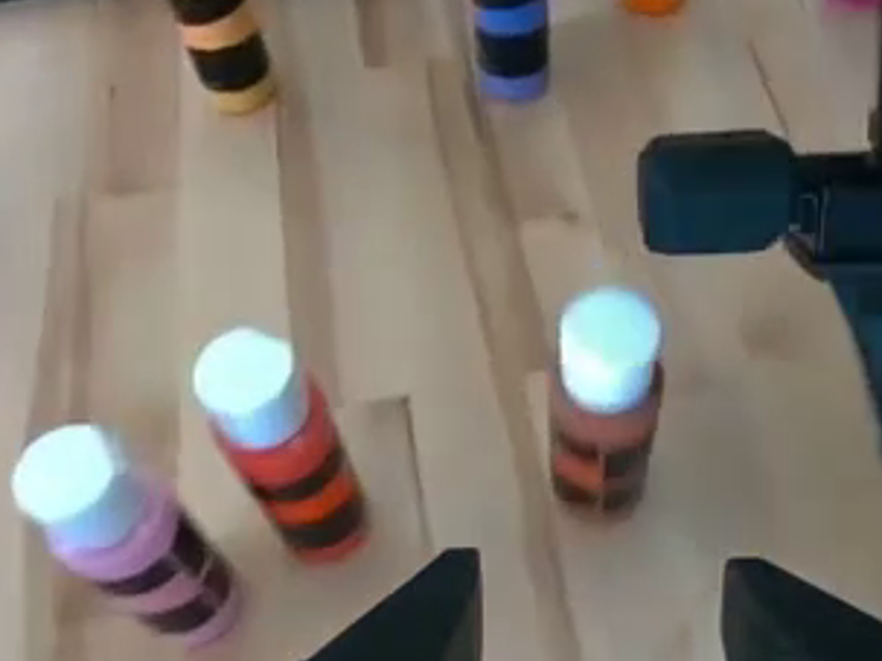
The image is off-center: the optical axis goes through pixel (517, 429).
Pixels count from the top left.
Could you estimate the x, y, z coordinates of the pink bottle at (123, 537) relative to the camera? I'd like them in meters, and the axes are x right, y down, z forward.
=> -0.104, 0.029, 0.248
